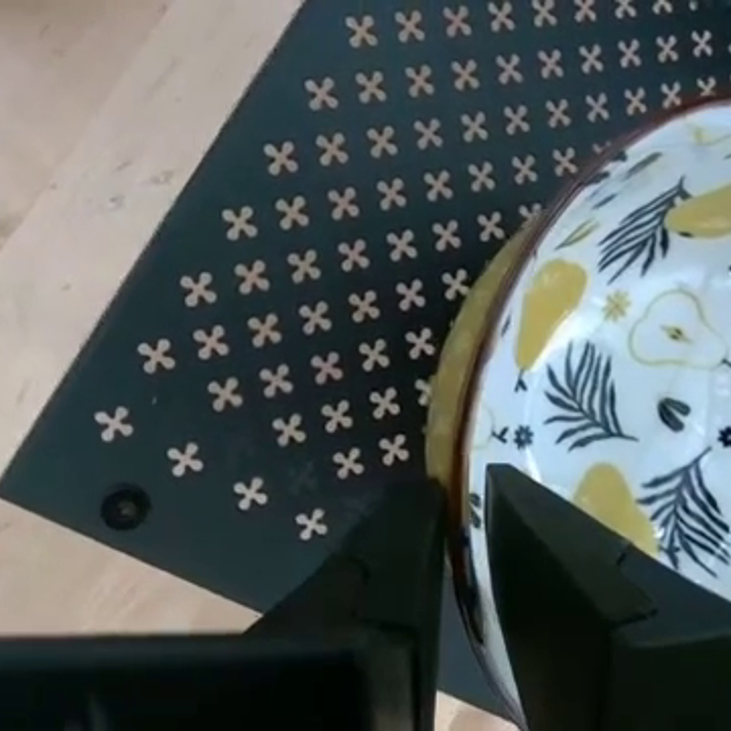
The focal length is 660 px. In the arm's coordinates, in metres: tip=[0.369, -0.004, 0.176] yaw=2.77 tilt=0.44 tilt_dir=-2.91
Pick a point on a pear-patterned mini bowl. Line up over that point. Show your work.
Pear-patterned mini bowl: at (713, 386)
Going straight down, the gripper lands at: (364, 435)
Offset right in the picture ≈ 0.076 m
Offset up in the picture ≈ 0.010 m
Picture right, in the arm's axes = (cos(yaw), sin(yaw)) = (cos(2.77), sin(2.77)) = (-0.932, 0.363)
Picture up, in the arm's axes = (-sin(yaw), cos(yaw)) = (-0.363, -0.932)
Move = offset right × picture right + offset up × picture up = 0.076 × (-0.932, 0.363) + 0.010 × (-0.363, -0.932) = (-0.074, 0.018) m
Goal = tip + move = (0.369, -0.004) + (-0.074, 0.018) = (0.295, 0.014) m
Length of the move = √((-0.074)² + 0.018²) = 0.076 m
Lined up before moving (within 0.02 m)? 0.076 ≥ 0.02, so no
